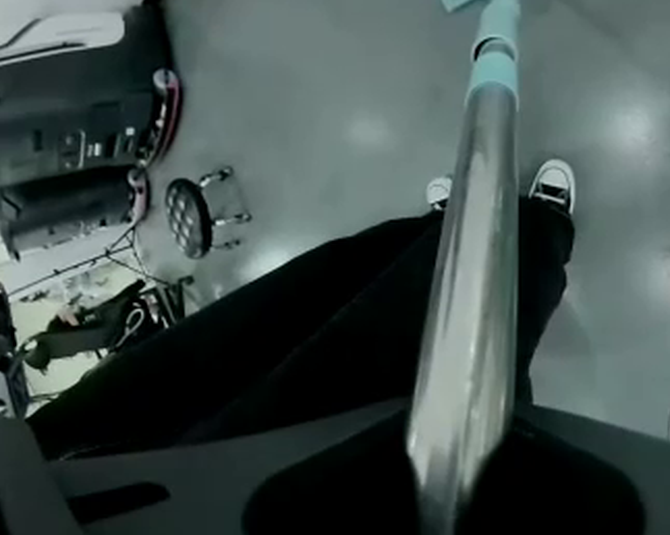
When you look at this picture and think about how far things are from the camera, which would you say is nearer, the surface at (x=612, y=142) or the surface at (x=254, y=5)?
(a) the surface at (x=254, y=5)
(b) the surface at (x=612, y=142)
b
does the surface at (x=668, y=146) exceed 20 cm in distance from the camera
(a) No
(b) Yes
b
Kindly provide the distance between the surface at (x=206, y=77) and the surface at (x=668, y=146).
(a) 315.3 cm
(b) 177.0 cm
b
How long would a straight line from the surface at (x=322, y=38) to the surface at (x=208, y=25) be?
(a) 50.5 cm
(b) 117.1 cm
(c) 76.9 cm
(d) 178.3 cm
c
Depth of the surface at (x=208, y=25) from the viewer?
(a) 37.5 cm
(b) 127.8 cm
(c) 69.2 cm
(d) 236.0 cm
b
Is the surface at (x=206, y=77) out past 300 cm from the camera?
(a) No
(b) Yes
a
